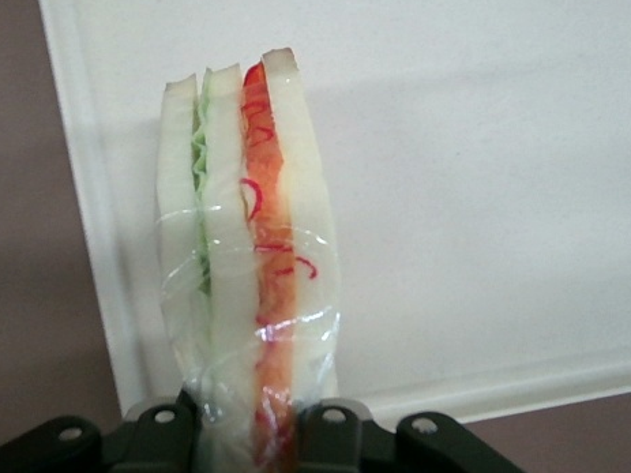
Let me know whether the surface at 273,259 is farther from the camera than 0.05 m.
Yes.
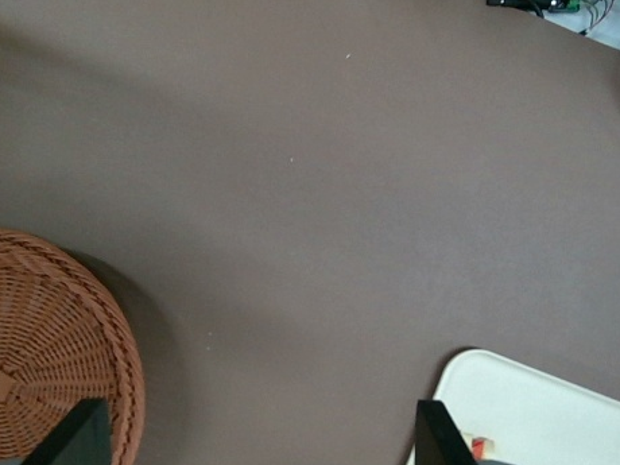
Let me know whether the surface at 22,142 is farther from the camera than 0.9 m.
No.
